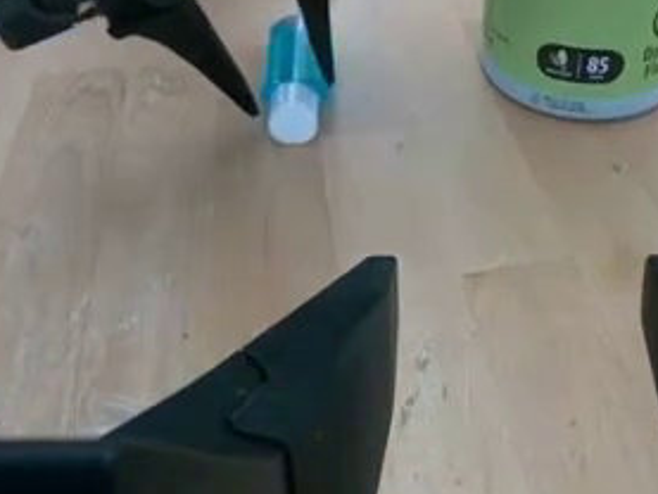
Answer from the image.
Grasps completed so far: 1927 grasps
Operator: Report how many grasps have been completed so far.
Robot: 1927 grasps
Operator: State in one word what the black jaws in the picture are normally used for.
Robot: Gripping
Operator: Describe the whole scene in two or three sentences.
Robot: A light wooden surface with some scuffs and marks is seen from above, with black gripper fingers reaching in from the edges. Near the top, two black pointed fingers are on either side of a small translucent blue bottle with a white cap. Part of a green container with a dark label reading 85 is in the top right corner.
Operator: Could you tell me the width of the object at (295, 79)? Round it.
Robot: 3cm
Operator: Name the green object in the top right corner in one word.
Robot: Container
